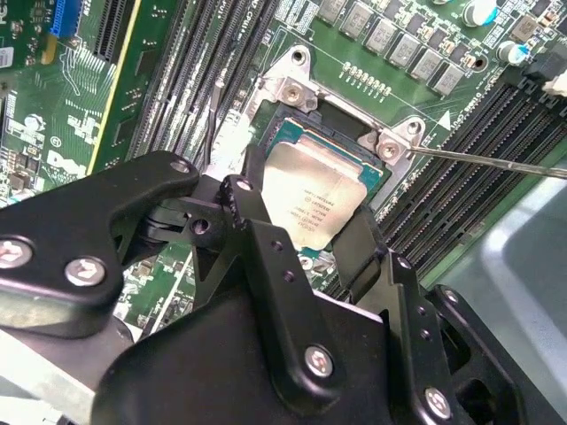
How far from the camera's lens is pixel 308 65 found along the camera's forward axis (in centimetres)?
13.9

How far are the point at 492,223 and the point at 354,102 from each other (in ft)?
0.295

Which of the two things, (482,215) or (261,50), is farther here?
(482,215)

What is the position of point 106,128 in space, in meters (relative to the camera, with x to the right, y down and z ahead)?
(-0.064, -0.030, 0.126)

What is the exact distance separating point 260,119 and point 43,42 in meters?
0.086

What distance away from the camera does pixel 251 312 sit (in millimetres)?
73

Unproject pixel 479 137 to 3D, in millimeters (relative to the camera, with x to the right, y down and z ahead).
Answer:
(84, -31, 148)

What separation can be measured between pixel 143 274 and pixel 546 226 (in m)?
0.203

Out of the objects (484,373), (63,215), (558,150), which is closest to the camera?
(63,215)

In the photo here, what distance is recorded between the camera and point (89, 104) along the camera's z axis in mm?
155

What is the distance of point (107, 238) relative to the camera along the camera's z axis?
0.227ft

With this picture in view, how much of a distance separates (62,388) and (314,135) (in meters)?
0.119

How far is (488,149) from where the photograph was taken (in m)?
0.147

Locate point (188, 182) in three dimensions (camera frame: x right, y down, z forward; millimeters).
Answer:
(-27, -8, 101)

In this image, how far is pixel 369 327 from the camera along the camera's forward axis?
0.087 m

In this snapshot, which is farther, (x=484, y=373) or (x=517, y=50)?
(x=517, y=50)

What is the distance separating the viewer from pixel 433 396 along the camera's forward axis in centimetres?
6.8

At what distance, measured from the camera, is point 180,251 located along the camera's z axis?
19.2 centimetres

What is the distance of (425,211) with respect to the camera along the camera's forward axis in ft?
0.540

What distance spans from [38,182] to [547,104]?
9.06 inches

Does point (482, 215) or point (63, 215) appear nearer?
point (63, 215)

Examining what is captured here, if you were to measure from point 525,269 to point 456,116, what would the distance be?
0.070m

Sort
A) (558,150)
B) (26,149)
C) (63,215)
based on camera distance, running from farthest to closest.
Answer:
(26,149) → (558,150) → (63,215)
